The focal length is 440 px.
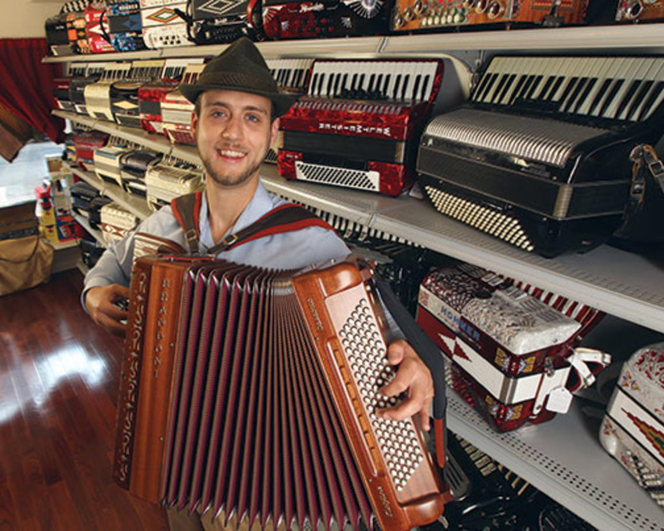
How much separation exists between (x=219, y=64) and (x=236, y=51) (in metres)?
0.07

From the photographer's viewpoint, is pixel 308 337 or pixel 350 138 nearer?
pixel 308 337

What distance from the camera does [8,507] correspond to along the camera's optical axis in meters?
2.29

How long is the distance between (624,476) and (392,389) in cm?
70

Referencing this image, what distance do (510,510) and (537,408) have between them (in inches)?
21.2

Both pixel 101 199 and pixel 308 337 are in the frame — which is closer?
pixel 308 337

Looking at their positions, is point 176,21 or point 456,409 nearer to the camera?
point 456,409

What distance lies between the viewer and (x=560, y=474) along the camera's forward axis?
45.4 inches

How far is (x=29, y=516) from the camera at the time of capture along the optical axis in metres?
2.25

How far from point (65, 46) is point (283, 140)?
12.5ft

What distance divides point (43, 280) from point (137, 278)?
177 inches

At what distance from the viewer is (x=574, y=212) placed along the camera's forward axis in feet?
3.22

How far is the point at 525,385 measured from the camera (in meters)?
1.20

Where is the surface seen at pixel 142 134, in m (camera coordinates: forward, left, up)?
(3.15, 1.35, 0.94)

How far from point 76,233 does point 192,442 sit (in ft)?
16.1

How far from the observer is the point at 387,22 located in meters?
1.53

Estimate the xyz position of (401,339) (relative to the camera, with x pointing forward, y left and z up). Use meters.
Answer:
(1.04, -0.16, -0.18)

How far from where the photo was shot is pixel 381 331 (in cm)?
98

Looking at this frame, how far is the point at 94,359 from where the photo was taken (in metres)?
3.49

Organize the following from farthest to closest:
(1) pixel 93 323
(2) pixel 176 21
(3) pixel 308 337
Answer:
(1) pixel 93 323, (2) pixel 176 21, (3) pixel 308 337

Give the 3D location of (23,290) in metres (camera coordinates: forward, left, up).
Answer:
(4.62, 3.23, -0.26)

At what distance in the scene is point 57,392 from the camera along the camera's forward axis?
3.12 metres

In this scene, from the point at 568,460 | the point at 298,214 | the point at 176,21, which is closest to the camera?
the point at 568,460
